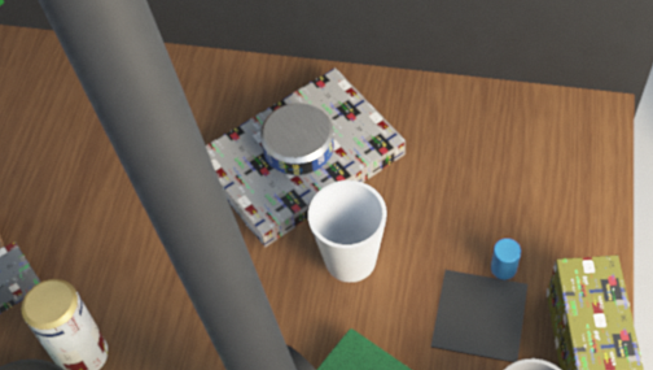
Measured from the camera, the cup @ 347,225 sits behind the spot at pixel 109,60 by 56 cm.
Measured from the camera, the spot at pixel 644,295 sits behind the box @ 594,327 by 93 cm.
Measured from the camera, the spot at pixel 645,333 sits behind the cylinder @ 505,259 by 80 cm.
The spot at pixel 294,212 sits 115 cm from the camera.
